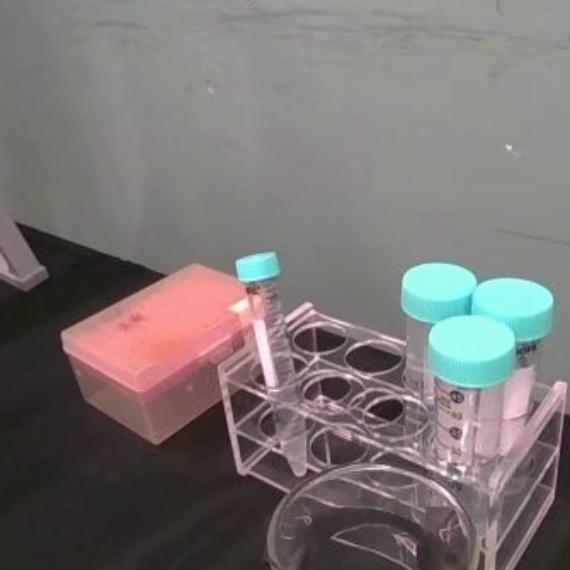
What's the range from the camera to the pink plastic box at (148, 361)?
Around 39 cm.
